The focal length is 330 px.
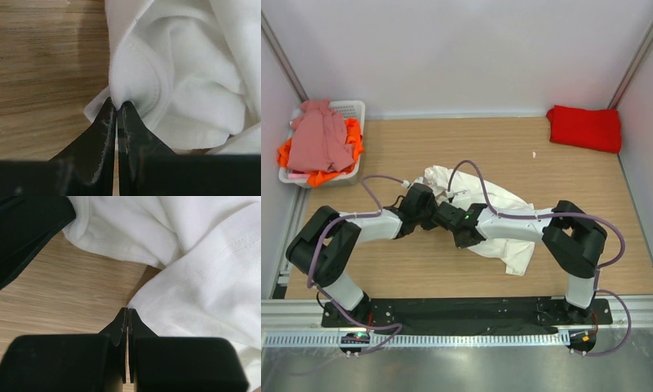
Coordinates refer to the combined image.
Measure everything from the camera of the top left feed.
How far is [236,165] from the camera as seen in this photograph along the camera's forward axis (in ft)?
0.115

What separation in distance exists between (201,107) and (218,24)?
0.042 metres

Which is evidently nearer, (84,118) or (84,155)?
(84,155)

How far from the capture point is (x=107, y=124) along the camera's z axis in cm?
11.0

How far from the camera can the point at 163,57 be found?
0.477 ft

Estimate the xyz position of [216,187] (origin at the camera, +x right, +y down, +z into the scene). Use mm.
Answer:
(9, 9, 34)

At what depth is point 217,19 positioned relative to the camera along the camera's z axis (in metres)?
0.145

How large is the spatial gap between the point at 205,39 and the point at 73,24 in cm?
6.2

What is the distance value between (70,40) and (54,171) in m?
0.103

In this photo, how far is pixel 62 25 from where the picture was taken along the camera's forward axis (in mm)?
127

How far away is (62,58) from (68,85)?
0.50 inches

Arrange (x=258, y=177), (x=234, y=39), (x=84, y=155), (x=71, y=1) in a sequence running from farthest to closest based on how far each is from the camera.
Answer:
(x=234, y=39)
(x=71, y=1)
(x=84, y=155)
(x=258, y=177)

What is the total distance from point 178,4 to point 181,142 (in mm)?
72

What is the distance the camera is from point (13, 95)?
0.127 metres

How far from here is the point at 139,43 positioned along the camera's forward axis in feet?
0.446

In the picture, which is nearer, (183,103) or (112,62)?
(112,62)

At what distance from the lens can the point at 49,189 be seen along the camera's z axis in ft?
0.108

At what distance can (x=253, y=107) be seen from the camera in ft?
0.593

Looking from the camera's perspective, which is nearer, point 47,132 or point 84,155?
point 84,155

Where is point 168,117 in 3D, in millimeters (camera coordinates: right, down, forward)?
(18, 9, 163)

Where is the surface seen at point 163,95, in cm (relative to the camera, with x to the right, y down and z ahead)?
(1.5, -0.1, 15.1)

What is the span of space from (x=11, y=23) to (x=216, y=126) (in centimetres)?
11.2

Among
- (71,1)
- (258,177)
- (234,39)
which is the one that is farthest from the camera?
(234,39)
